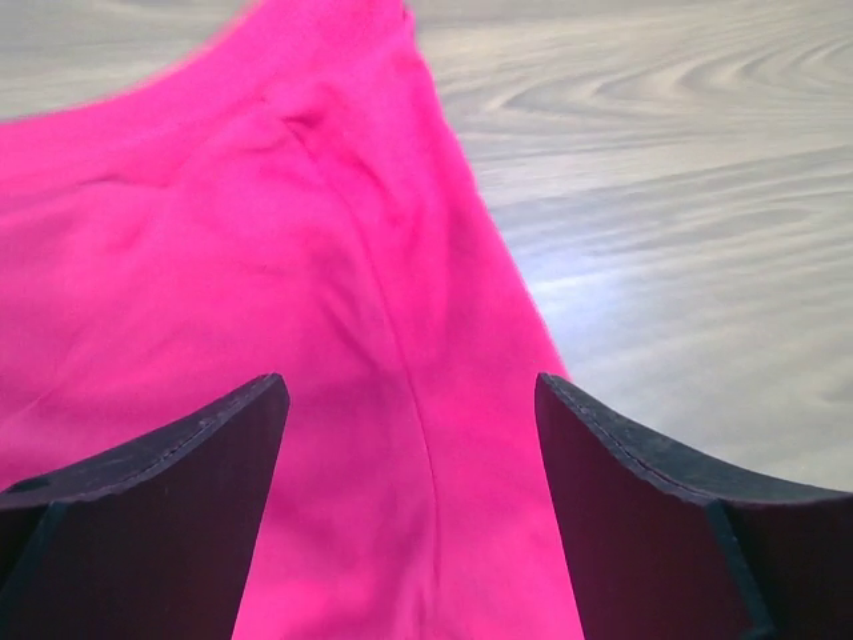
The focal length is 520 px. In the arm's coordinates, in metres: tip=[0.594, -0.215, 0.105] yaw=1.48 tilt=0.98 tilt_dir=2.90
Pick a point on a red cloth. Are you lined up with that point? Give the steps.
Red cloth: at (261, 212)
Going straight down, the gripper lands at: (382, 378)
Error right in the image: about -0.047 m
Error up in the image: about 0.064 m
Image right, in the arm's axes = (cos(yaw), sin(yaw)) = (cos(1.48), sin(1.48)) = (0.091, 0.996)
Image up, in the arm's axes = (-sin(yaw), cos(yaw)) = (-0.996, 0.091)
Move = error right * image right + error up * image up = -0.047 * (0.091, 0.996) + 0.064 * (-0.996, 0.091) = (-0.068, -0.041) m
Target = tip + move = (0.594, -0.215) + (-0.068, -0.041) = (0.526, -0.256) m
Length of the move = sqrt((-0.068)^2 + (-0.041)^2) = 0.079 m
Lined up (within 0.02 m)? 0.079 >= 0.02, so no
